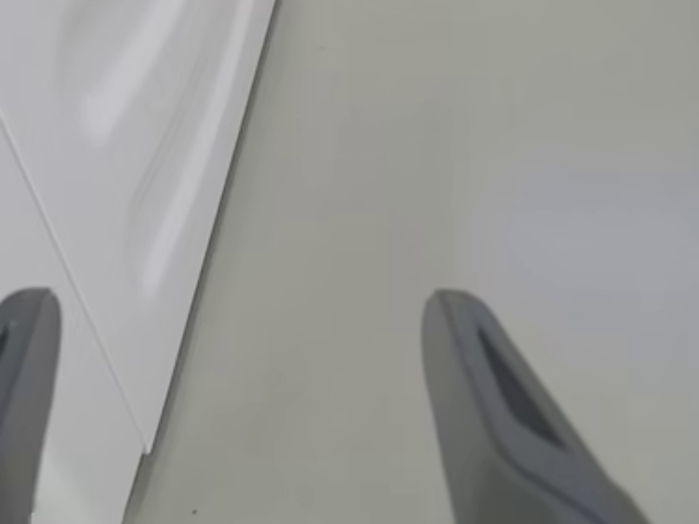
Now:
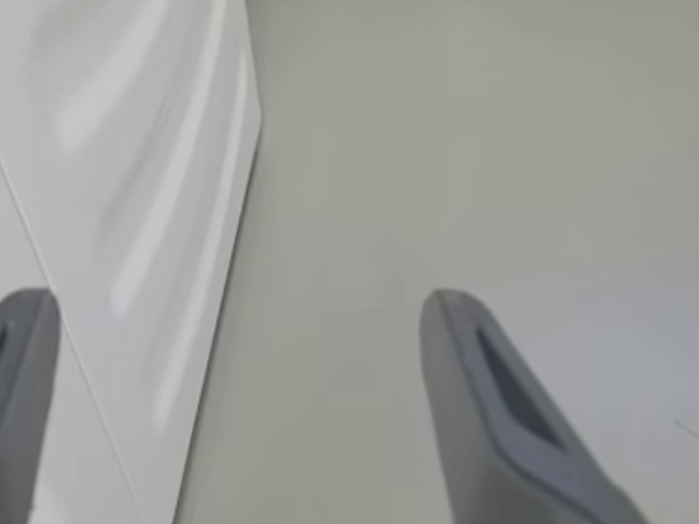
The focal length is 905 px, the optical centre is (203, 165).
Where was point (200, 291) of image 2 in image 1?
[207, 135]
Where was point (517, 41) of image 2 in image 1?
out of view
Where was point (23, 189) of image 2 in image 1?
out of view
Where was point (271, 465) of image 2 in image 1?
[283, 338]
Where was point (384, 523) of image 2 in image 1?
[415, 410]
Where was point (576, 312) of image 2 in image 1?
[655, 175]
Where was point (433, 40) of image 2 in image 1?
out of view
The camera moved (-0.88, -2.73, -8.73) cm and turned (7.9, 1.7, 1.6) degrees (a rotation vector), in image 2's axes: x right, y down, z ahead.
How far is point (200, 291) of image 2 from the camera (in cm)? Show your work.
Same point in image 1: (207, 135)
Lens distortion: small
Corrected for the turn = (207, 135) rotated by (-7.9, -1.7, -1.6) degrees = (181, 260)
Disparity in y = 260 - 291 = -31 px
Pixels from centre = 260 - 165 = 95 px
Depth = (focal length * move down - pixels from centre * move ahead) / disparity = (905 * (-2.73) - 95 * (-8.73)) / (-31) = (-2470.65 - (-829.35)) / (-31) = -1641.3 / (-31) = 52.9 cm
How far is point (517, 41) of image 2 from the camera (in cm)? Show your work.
Same point in image 1: out of view, so can't triangulate
Depth ≈ 76.5 cm
